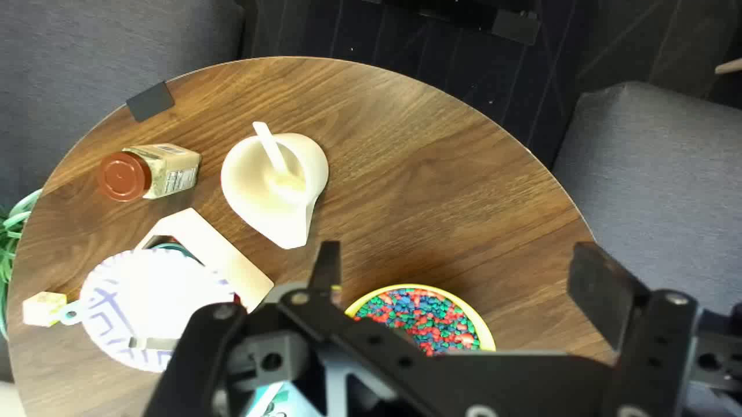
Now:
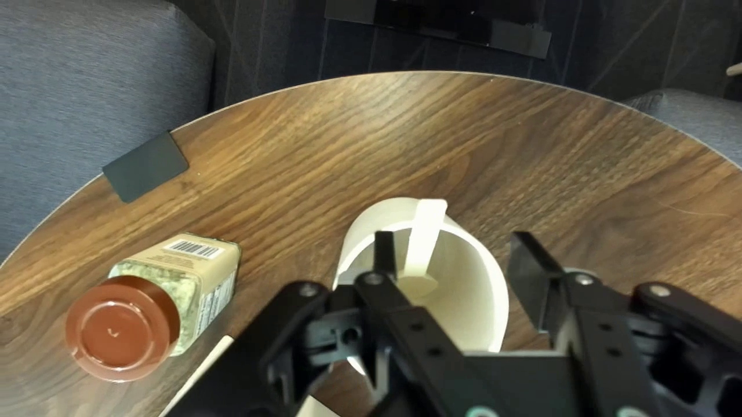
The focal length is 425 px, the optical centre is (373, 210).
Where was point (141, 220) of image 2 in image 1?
[146, 133]
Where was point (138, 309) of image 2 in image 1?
[132, 168]
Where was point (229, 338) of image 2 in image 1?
[192, 209]
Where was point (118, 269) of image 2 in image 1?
[126, 149]
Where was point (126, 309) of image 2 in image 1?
[126, 166]
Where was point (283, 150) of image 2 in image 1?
[228, 98]
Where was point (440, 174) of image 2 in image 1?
[321, 122]
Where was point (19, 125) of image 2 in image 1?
[82, 70]
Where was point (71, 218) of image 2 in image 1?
[107, 128]
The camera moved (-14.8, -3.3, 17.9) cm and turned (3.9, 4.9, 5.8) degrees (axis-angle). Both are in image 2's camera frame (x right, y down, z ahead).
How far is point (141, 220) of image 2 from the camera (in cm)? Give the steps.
In image 1: (146, 133)
Lens distortion: small
Corrected for the turn = (146, 133) rotated by (-3.9, -4.9, -5.8) degrees = (94, 185)
Disparity in x = 94 - 141 = -47 px
Pixels from centre = 94 - 373 = -279 px
Depth = (focal length * move right - pixels from centre * move ahead) / disparity = (425 * (-14.8) - (-279) * 17.9) / (-47) = (-6290 - (-4994.1)) / (-47) = -1295.9 / (-47) = 27.6 cm
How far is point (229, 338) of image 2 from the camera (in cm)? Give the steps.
In image 1: (192, 209)
Lens distortion: small
Corrected for the turn = (192, 209) rotated by (-3.9, -4.9, -5.8) degrees = (149, 260)
Disparity in x = 149 - 229 = -80 px
Pixels from centre = 149 - 373 = -224 px
Depth = (focal length * move right - pixels from centre * move ahead) / disparity = (425 * (-14.8) - (-224) * 17.9) / (-80) = (-6290 - (-4009.6)) / (-80) = -2280.4 / (-80) = 28.5 cm
